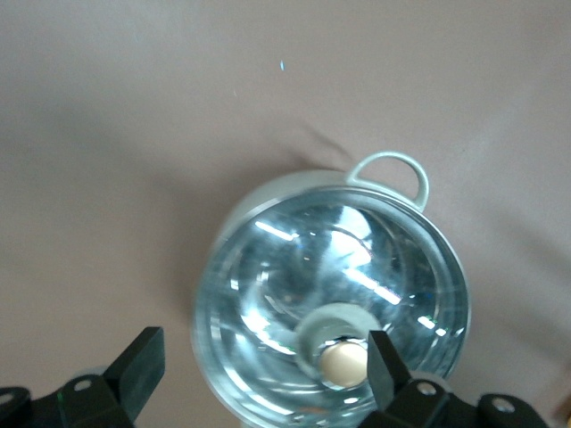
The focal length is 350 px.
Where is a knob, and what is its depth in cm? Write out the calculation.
Location: (343, 361)
Edge pixels: (343, 341), (343, 387)
Apparent size = 387 - 341 = 46 px
True size ≈ 3.3 cm
Depth = focal length * true size / apparent size = 350 * 3.3 / 46 = 25.1 cm
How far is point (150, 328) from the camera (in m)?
0.144
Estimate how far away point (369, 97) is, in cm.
39.2
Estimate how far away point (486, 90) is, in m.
0.396
